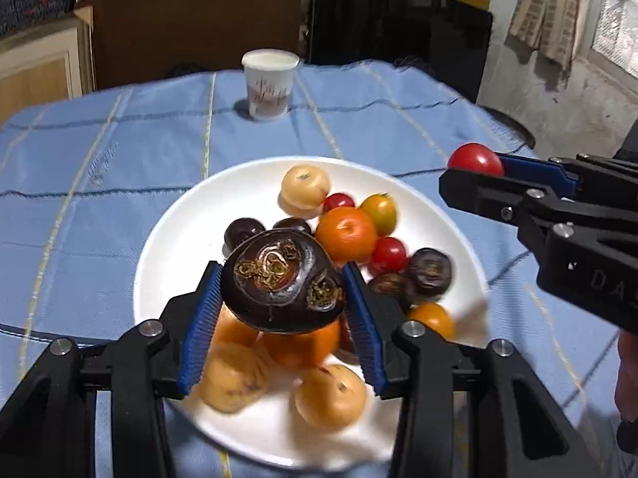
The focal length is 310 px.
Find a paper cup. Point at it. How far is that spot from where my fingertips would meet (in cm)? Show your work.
Where the fingertips would meet: at (280, 274), depth ≈ 13.1 cm
Paper cup: at (270, 70), depth ≈ 36.1 cm
Ahead = object depth - fingertip depth = 36.1 - 13.1 = 23.0 cm
Right of the fingertips ≈ -1.3 cm
Down from the fingertips ≈ -18.5 cm
Distance = √(ahead² + right² + down²) = √(23.0² + (-1.3)² + (-18.5)²) = 29.5 cm
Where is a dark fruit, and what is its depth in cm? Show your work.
Position in the image: (281, 283)
Edge pixels: (220, 281), (341, 281)
Apparent span = 341 - 220 = 121 px
Actual span ≈ 4.4 cm
Depth = focal length · actual span / apparent span = 310 · 4.4 / 121 = 11.3 cm
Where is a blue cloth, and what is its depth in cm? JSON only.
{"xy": [44, 230], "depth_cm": 24.7}
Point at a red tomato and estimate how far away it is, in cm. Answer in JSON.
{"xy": [472, 157], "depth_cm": 12.0}
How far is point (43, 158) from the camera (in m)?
0.331
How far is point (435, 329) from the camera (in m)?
0.164
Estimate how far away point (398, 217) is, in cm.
26.9
